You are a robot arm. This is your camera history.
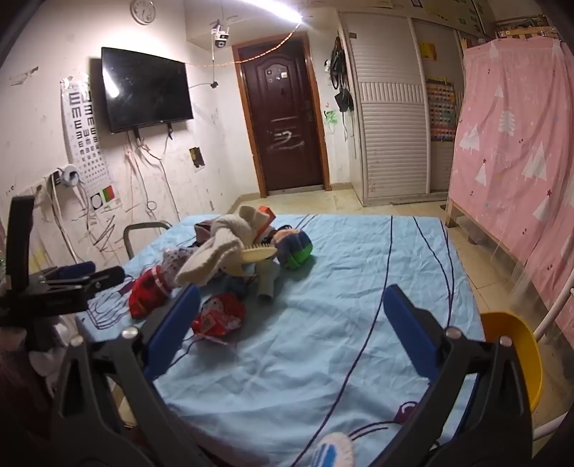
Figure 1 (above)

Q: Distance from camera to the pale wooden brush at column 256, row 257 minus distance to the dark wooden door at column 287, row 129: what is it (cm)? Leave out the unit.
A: -229
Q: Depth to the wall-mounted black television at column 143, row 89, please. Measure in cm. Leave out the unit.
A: 98
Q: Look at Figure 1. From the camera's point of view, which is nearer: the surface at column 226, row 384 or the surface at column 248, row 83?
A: surface at column 226, row 384
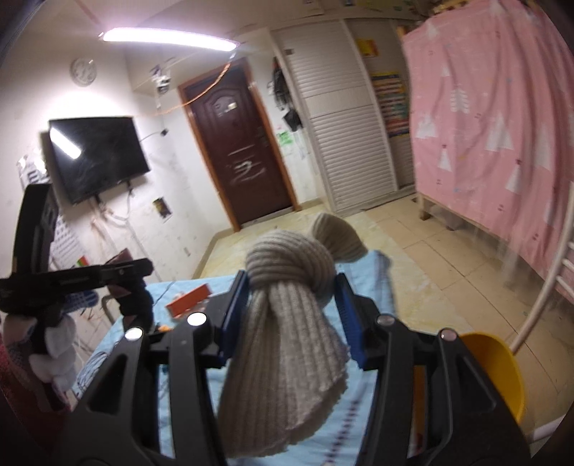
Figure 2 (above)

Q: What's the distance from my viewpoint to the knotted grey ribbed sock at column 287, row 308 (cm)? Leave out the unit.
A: 10
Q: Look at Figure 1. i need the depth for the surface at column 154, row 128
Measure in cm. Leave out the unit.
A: 123
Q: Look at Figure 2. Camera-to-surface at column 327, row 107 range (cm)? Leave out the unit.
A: 181
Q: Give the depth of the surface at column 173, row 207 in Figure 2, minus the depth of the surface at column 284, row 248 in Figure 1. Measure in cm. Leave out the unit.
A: 174
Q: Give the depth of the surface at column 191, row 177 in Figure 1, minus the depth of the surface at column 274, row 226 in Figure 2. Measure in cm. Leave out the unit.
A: -85
